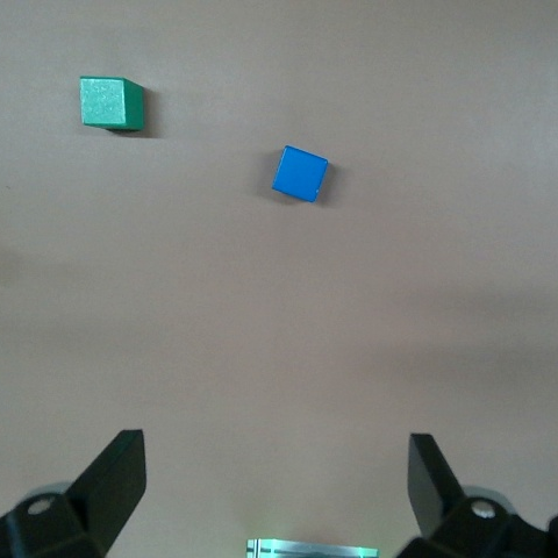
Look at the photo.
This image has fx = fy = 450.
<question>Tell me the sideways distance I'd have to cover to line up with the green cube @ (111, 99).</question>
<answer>19.9 centimeters to the left</answer>
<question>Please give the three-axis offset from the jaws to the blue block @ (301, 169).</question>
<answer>0.4 centimeters to the right / 14.3 centimeters up / 34.8 centimeters forward</answer>
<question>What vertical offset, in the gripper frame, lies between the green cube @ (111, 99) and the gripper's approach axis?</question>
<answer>21.5 centimeters up</answer>
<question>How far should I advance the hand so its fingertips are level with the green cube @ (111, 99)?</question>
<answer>34.1 centimeters</answer>
